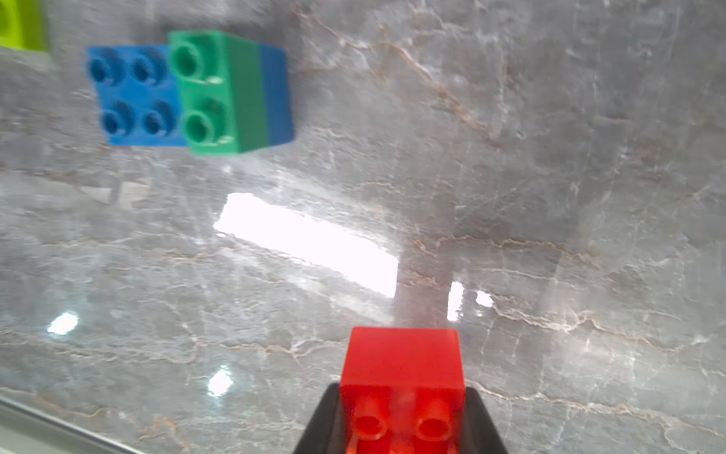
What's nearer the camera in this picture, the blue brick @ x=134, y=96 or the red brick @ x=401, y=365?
red brick

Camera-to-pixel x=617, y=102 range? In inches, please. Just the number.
4.1

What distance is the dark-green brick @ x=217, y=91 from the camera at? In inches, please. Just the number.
3.8

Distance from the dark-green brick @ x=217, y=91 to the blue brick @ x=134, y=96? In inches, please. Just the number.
1.9

